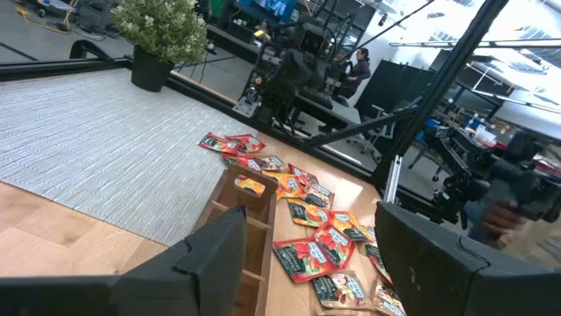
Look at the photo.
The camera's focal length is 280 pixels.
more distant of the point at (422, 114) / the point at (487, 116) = The point at (487, 116).
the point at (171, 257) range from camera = 65 millimetres.
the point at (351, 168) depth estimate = 791 millimetres.
